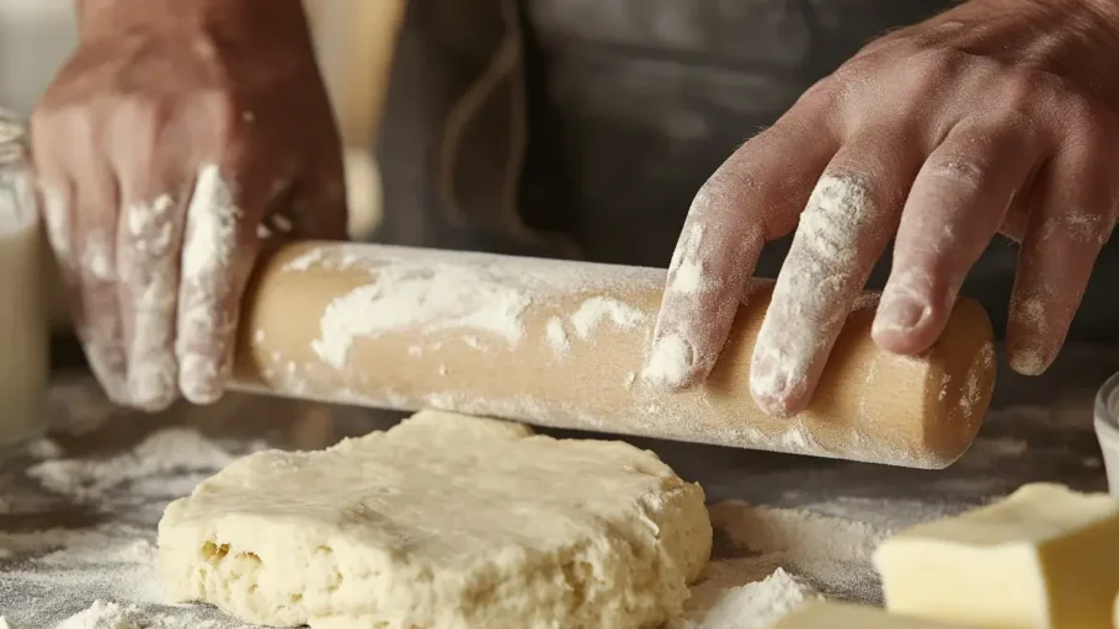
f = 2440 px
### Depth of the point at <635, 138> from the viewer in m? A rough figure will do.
The point at <635, 138> sits about 0.99 m away.

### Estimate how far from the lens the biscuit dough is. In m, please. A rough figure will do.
Estimated at 0.69 m.

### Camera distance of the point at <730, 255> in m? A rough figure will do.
0.71 m, roughly.

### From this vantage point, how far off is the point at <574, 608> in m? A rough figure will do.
Roughly 0.69 m from the viewpoint.

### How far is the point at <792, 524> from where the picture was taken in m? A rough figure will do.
0.78 m.

